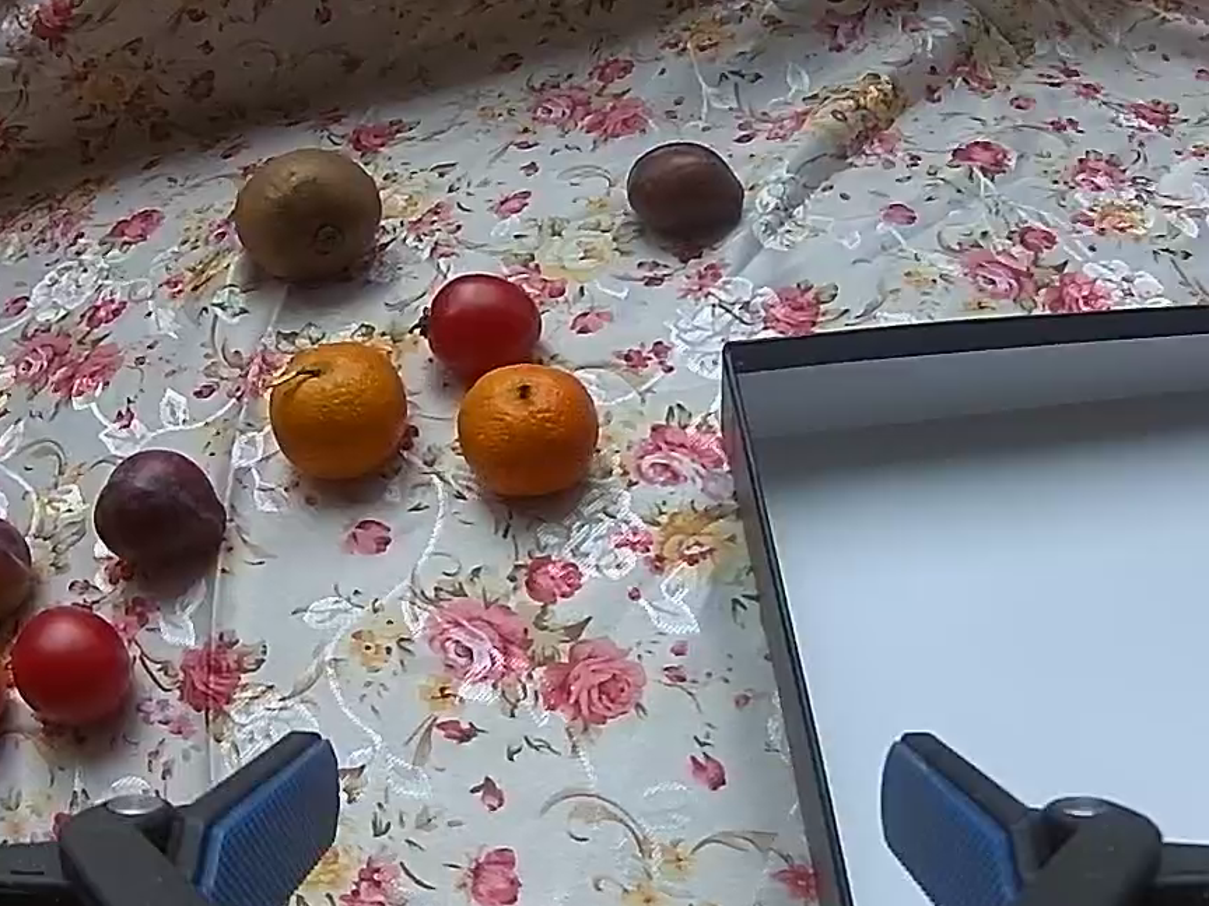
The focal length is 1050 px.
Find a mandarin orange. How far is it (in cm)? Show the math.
Pixel: (337, 410)
Edge pixels: (322, 344), (357, 482)
Apparent size = sqrt((357 - 322)**2 + (482 - 344)**2) = 142 px
Physical size ~ 4.4 cm
Distance from the camera = focal length * physical size / apparent size = 1050 * 4.4 / 142 = 32.5 cm
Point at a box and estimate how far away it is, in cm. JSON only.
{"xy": [1142, 575], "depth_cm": 28.2}
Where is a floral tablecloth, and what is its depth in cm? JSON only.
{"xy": [554, 827], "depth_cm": 25.1}
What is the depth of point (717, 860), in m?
0.244
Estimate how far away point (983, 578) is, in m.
0.285
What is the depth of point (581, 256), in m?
0.376
